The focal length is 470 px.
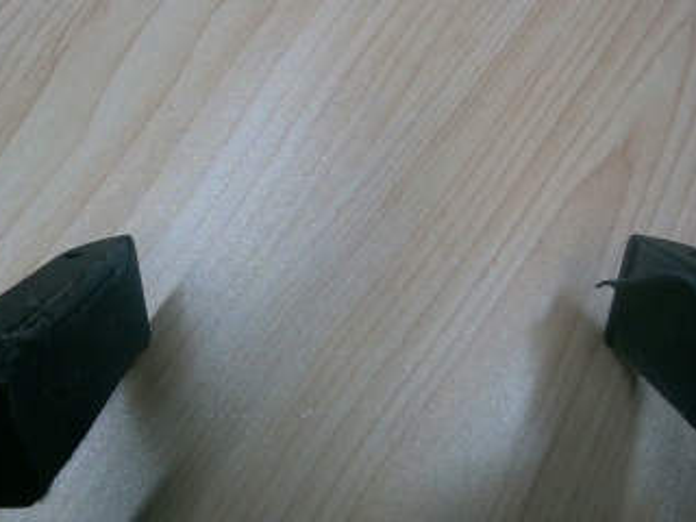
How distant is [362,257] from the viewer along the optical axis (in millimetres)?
102

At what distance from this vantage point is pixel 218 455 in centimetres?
8.6

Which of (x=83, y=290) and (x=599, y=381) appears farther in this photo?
(x=599, y=381)

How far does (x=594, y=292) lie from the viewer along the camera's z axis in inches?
3.91

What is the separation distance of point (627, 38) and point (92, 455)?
0.529ft

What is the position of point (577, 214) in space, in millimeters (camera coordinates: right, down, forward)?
(52, -11, 106)

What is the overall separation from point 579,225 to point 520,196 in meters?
0.014

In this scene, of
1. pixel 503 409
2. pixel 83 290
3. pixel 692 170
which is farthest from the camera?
pixel 692 170

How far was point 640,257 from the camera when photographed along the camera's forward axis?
0.081 m

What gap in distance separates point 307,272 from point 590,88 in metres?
0.087

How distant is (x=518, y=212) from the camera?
10.6 centimetres

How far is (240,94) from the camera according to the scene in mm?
118

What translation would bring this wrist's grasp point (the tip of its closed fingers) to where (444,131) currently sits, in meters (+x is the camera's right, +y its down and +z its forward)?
(0.015, -0.033, 0.003)

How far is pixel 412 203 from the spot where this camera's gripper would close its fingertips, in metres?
0.017

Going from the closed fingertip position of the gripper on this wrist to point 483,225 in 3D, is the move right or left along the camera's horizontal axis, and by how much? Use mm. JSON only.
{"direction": "right", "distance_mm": 22}

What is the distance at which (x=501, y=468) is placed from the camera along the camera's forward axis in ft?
0.282

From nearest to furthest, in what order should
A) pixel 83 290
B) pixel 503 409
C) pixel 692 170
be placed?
1. pixel 83 290
2. pixel 503 409
3. pixel 692 170

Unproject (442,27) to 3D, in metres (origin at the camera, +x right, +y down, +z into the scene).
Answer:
(0.026, -0.064, 0.128)

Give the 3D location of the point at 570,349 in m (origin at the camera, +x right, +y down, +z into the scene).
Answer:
(0.044, 0.018, 0.095)

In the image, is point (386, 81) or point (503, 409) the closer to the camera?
point (503, 409)

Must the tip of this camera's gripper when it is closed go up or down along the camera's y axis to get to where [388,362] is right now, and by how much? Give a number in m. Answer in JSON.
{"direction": "down", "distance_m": 0.018}

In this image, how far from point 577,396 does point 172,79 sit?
0.119 m

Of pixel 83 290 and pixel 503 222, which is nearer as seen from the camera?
pixel 83 290

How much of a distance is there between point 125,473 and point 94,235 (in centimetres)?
5.0

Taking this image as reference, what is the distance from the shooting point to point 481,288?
0.099 metres

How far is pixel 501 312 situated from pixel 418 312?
0.056 feet

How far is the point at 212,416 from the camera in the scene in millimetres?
89
